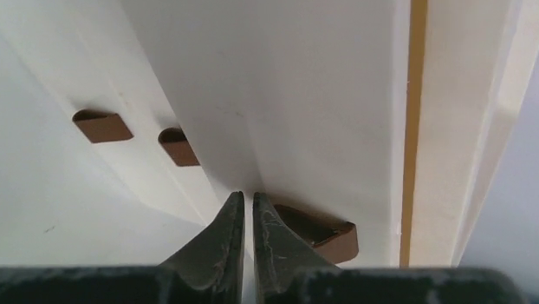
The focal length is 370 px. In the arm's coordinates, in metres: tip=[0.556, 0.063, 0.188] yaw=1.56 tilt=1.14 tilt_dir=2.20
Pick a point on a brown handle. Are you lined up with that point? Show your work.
Brown handle: pixel (321, 235)
Spot straight below the gripper: (11, 143)
Error right in the image ≈ 0.004 m
Error up in the image ≈ -0.011 m
Image right, in the arm's axes = (cos(yaw), sin(yaw)) = (cos(1.56), sin(1.56)) = (0.011, 1.000)
Image up, in the arm's axes = (-sin(yaw), cos(yaw)) = (-1.000, 0.011)
Move = error right * image right + error up * image up = 0.004 * (0.011, 1.000) + (-0.011) * (-1.000, 0.011) = (0.011, 0.004) m
Target = tip + move = (0.556, 0.063) + (0.011, 0.004) = (0.567, 0.067) m
Length of the move = sqrt(0.011^2 + 0.004^2) = 0.012 m
Lined up (within 0.02 m)? 0.012 < 0.02, so yes
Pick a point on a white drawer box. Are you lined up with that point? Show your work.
White drawer box: pixel (299, 75)
Spot straight below the gripper: (11, 143)
Error right in the image ≈ -0.019 m (measured parallel to the ground, though from here the point appears right of the landing spot)
Error up in the image ≈ 0.052 m
Image right, in the arm's axes = (cos(yaw), sin(yaw)) = (cos(1.56), sin(1.56)) = (0.011, 1.000)
Image up, in the arm's axes = (-sin(yaw), cos(yaw)) = (-1.000, 0.011)
Move = error right * image right + error up * image up = -0.019 * (0.011, 1.000) + 0.052 * (-1.000, 0.011) = (-0.052, -0.018) m
Target = tip + move = (0.556, 0.063) + (-0.052, -0.018) = (0.504, 0.045) m
Length of the move = sqrt((-0.052)^2 + (-0.018)^2) = 0.055 m
Lined up (within 0.02 m)? 0.055 >= 0.02, so no
